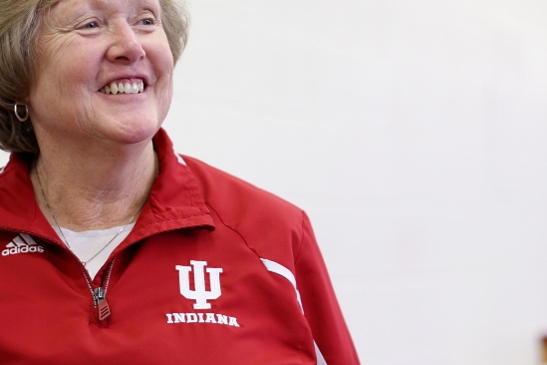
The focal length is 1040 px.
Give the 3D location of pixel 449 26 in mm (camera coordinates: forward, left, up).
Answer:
(4206, -705, 624)

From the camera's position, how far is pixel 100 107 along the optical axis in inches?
54.6

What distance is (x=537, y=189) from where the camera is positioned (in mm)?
5176

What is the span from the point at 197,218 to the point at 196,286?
0.31 ft

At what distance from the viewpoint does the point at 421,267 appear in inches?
154

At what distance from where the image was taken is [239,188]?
58.0 inches

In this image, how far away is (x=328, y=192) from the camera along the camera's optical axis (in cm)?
332

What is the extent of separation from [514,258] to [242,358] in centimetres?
370

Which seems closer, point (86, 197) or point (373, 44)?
point (86, 197)

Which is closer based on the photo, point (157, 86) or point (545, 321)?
point (157, 86)

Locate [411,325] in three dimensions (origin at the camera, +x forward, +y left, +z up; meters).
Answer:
(3.80, -0.51, -0.52)

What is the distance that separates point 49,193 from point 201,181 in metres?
0.22

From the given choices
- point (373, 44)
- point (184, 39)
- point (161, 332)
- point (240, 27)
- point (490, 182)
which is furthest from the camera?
point (490, 182)

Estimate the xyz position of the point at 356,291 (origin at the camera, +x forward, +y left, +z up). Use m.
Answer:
(3.44, -0.27, -0.36)

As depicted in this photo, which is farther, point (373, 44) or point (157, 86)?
point (373, 44)

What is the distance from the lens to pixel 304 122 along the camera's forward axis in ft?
10.6

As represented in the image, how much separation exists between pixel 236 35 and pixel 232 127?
27cm

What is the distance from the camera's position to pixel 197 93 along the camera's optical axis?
278cm

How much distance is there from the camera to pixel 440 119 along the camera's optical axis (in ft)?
13.5

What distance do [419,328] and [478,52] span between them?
4.24 ft

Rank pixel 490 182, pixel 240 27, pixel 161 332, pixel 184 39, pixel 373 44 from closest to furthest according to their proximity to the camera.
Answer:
pixel 161 332, pixel 184 39, pixel 240 27, pixel 373 44, pixel 490 182

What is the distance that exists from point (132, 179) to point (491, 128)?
11.0 ft

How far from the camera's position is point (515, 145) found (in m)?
4.87
